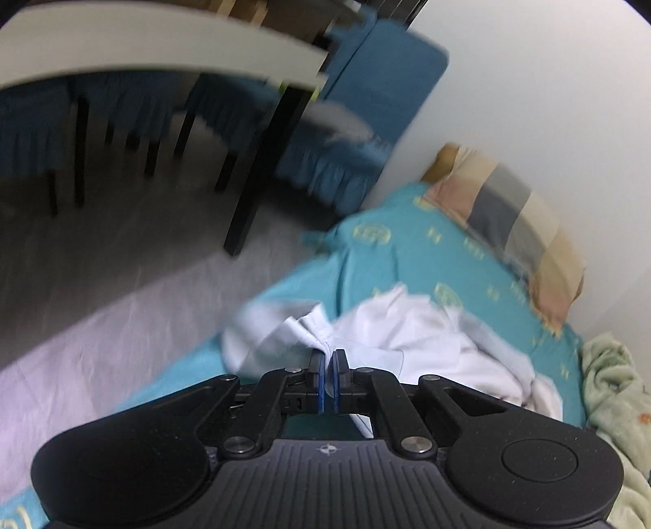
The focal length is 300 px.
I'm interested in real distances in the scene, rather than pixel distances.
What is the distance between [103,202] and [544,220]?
5.218 ft

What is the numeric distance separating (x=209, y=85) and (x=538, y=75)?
1312 mm

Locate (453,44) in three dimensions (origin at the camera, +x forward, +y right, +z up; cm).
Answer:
(90.0, 52.9, 101.2)

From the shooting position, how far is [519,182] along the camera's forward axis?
0.94m

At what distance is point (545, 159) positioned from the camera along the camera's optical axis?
937 mm

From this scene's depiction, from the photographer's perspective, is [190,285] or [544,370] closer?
[544,370]

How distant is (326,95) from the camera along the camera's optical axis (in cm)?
112.7

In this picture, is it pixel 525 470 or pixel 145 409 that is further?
pixel 145 409

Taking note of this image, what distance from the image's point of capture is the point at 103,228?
760 mm

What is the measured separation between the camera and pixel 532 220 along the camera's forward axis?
0.90 meters

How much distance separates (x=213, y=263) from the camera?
90.2cm

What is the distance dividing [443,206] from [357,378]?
92.3cm

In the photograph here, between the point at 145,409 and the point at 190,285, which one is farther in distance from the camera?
the point at 190,285

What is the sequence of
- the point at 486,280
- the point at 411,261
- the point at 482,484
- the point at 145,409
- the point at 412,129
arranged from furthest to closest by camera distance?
the point at 412,129 > the point at 486,280 > the point at 411,261 > the point at 145,409 > the point at 482,484

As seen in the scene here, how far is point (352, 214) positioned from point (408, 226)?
418 mm

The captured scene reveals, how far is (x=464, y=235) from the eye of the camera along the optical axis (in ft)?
2.83

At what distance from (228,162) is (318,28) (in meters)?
0.67

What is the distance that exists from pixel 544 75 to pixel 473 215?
76.4 centimetres

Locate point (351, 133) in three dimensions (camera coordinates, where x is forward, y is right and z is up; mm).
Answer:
(900, 75, 490)

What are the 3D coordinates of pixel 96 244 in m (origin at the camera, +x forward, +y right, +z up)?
(0.712, -0.699, 0.120)

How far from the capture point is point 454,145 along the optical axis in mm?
1065

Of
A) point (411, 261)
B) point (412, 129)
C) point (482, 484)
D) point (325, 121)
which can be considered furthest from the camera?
point (412, 129)

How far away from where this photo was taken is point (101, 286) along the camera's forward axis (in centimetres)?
65.5
